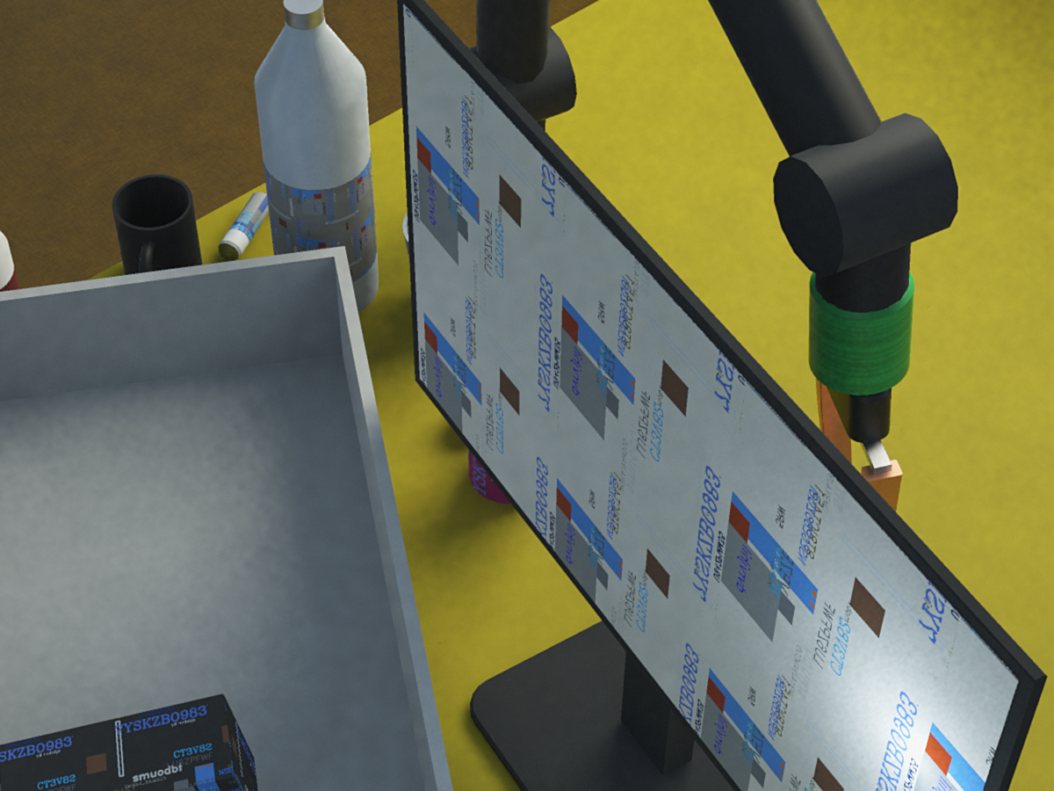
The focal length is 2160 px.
the mug seen at [155, 225] distance from lens - 1.9 m
camera depth of the bottle seen at [318, 145] - 1.7 m
the point at [594, 392] camera range - 1.3 m
depth of the battery seen at [244, 227] - 1.9 m
